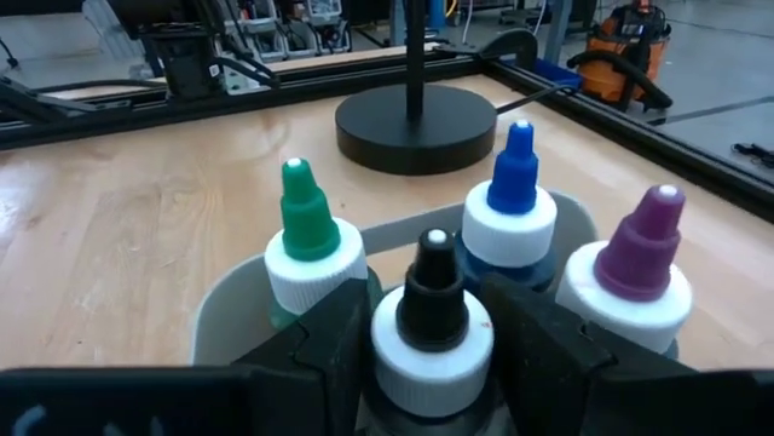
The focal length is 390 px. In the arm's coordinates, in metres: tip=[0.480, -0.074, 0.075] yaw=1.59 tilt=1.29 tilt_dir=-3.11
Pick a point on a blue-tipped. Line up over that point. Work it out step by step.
Blue-tipped: at (514, 206)
Going straight down, the gripper lands: below the picture
Offset right in the picture ≈ 0.026 m
Offset up in the picture ≈ 0.015 m
Picture right, in the arm's axes = (cos(yaw), sin(yaw)) = (cos(1.59), sin(1.59)) = (-0.019, 1.000)
Picture up, in the arm's axes = (-sin(yaw), cos(yaw)) = (-1.000, -0.019)
Move = offset right × picture right + offset up × picture up = 0.026 × (-0.019, 1.000) + 0.015 × (-1.000, -0.019) = (-0.015, 0.026) m
Target = tip + move = (0.480, -0.074) + (-0.015, 0.026) = (0.465, -0.048) m
Distance to move = √((-0.015)² + 0.026²) = 0.030 m
Lined up already (within 0.02 m)? 0.030 ≥ 0.02, so no
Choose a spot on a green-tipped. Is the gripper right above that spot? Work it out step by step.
Green-tipped: at (308, 230)
Going straight down, the gripper lands: below the picture
Offset right in the picture ≈ -0.028 m
Offset up in the picture ≈ -0.004 m
Picture right, in the arm's axes = (cos(yaw), sin(yaw)) = (cos(1.59), sin(1.59)) = (-0.019, 1.000)
Picture up, in the arm's axes = (-sin(yaw), cos(yaw)) = (-1.000, -0.019)
Move = offset right × picture right + offset up × picture up = -0.028 × (-0.019, 1.000) + (-0.004) × (-1.000, -0.019) = (0.005, -0.028) m
Target = tip + move = (0.480, -0.074) + (0.005, -0.028) = (0.485, -0.102) m
Distance to move = √(0.005² + (-0.028)²) = 0.028 m
Lined up (within 0.02 m)? 0.028 ≥ 0.02, so no
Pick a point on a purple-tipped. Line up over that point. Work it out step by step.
Purple-tipped: at (641, 259)
Going straight down, the gripper lands: below the picture
Offset right in the picture ≈ 0.047 m
Offset up in the picture ≈ -0.013 m, ignoring height (the point only appears above the landing spot because of the viewpoint)
Picture right, in the arm's axes = (cos(yaw), sin(yaw)) = (cos(1.59), sin(1.59)) = (-0.019, 1.000)
Picture up, in the arm's axes = (-sin(yaw), cos(yaw)) = (-1.000, -0.019)
Move = offset right × picture right + offset up × picture up = 0.047 × (-0.019, 1.000) + (-0.013) × (-1.000, -0.019) = (0.012, 0.047) m
Target = tip + move = (0.480, -0.074) + (0.012, 0.047) = (0.492, -0.027) m
Distance to move = √(0.012² + 0.047²) = 0.049 m
Lined up already (within 0.02 m)? 0.049 ≥ 0.02, so no
